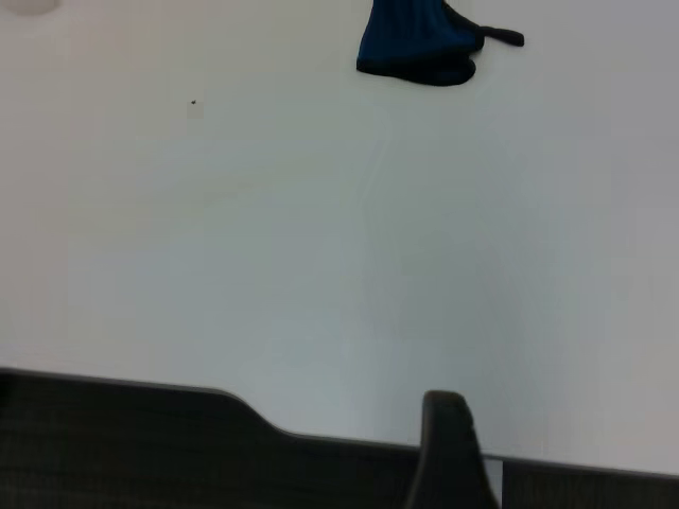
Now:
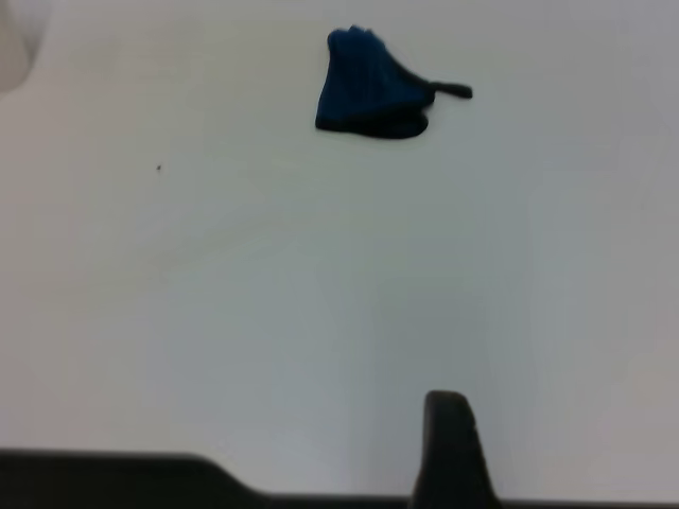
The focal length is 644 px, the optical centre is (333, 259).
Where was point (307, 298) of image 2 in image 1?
[335, 248]
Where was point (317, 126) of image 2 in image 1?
[358, 68]
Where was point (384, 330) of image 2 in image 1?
[412, 285]
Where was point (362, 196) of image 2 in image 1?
[399, 145]
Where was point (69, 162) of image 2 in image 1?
[102, 91]
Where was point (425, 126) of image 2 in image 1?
[472, 74]
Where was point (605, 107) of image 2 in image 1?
[664, 65]
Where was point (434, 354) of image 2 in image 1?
[461, 313]
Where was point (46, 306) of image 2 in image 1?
[74, 238]
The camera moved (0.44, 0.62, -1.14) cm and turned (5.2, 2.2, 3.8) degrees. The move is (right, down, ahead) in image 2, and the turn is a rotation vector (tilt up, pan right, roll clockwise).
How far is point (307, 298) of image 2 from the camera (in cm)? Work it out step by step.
In image 1: (335, 248)
Lens distortion: small
With the camera's turn undone = (335, 248) rotated by (-5.2, -2.2, -3.8) degrees = (311, 307)
Shift in y = 307 − 298 = 9 px, too small to triangulate
Depth by eye ≈ 52.6 cm
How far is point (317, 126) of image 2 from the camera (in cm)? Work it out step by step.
In image 1: (358, 68)
Lens distortion: small
With the camera's turn undone = (358, 68) rotated by (-5.2, -2.2, -3.8) degrees = (322, 130)
Shift in x = 322 − 317 = 5 px, too small to triangulate
Depth by eye ≈ 61.1 cm
